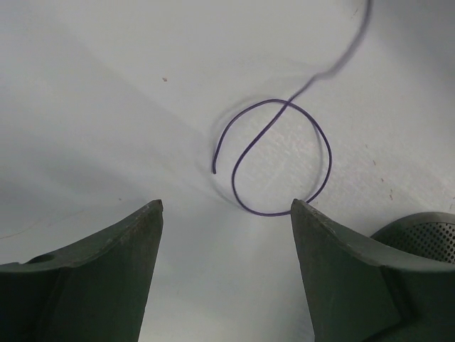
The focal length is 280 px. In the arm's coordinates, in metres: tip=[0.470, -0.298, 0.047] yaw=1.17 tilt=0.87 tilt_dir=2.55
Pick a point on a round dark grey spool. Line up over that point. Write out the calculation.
Round dark grey spool: pixel (424, 234)
Going straight down, the gripper lands at: (217, 195)
Error right in the image ≈ 0.157 m
Error up in the image ≈ -0.035 m
Image right, in the arm's axes = (cos(yaw), sin(yaw)) = (cos(1.17), sin(1.17)) = (0.390, 0.921)
Image up, in the arm's axes = (-sin(yaw), cos(yaw)) = (-0.921, 0.390)
Move = error right * image right + error up * image up = 0.157 * (0.390, 0.921) + (-0.035) * (-0.921, 0.390) = (0.093, 0.131) m
Goal = tip + move = (0.470, -0.298) + (0.093, 0.131) = (0.563, -0.167) m
Length of the move = sqrt(0.093^2 + 0.131^2) = 0.161 m
Lined up before moving (within 0.02 m)? 0.161 >= 0.02, so no
